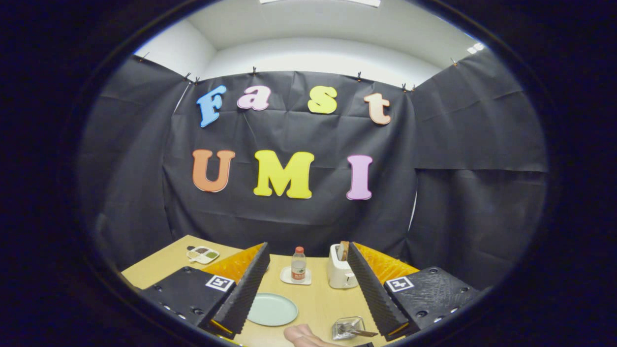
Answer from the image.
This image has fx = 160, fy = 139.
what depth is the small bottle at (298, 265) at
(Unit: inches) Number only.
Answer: 20.0
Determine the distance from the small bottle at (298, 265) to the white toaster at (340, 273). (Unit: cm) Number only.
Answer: 16.2
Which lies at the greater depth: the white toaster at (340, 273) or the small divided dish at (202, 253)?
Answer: small divided dish
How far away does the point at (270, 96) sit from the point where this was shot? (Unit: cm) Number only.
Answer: 97.1
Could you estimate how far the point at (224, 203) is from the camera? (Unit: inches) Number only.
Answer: 35.2
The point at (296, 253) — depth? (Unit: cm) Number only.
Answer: 51.8
